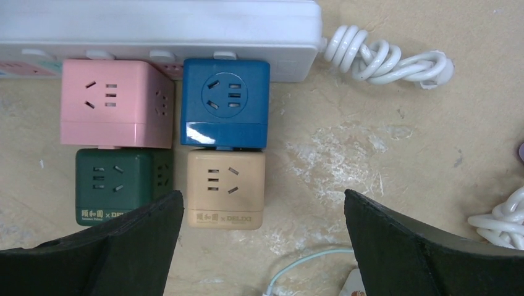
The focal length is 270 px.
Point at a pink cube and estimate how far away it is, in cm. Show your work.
Pixel: (117, 92)
Edge pixels: (115, 146), (118, 60)
Size in the image = √((118 − 115)² + (146 − 60)²) = 86 px
Physical size ≈ 5.8 cm
Depth = focal length × physical size ÷ size in the image = 270 × 5.8 ÷ 86 = 18.2 cm
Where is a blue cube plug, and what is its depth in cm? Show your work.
Pixel: (224, 83)
Edge pixels: (223, 148), (226, 60)
Size in the image = √((226 − 223)² + (148 − 60)²) = 88 px
Physical size ≈ 5.9 cm
Depth = focal length × physical size ÷ size in the image = 270 × 5.9 ÷ 88 = 18.1 cm
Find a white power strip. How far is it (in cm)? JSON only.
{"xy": [160, 32], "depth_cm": 16.1}
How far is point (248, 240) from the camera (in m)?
0.26
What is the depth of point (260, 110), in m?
0.18
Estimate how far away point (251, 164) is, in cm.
19.0
